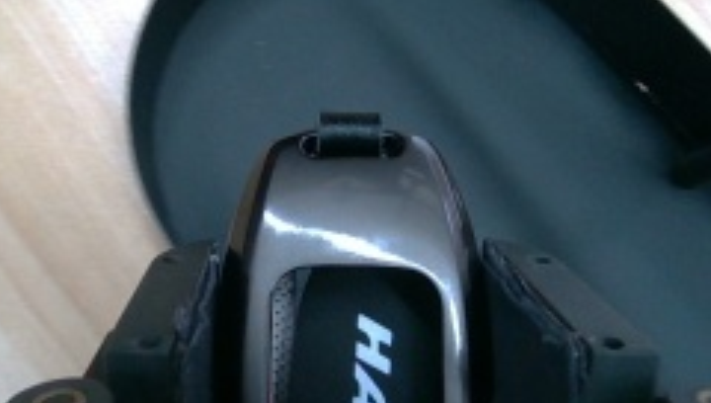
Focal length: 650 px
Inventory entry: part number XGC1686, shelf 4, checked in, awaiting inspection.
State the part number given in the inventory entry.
XGC1686
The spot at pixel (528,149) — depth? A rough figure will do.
Looks like 22 centimeters.
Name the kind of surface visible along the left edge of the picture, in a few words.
Light wooden surface
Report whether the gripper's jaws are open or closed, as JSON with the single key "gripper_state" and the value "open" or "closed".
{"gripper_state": "open"}
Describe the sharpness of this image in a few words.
Soft and slightly blurry
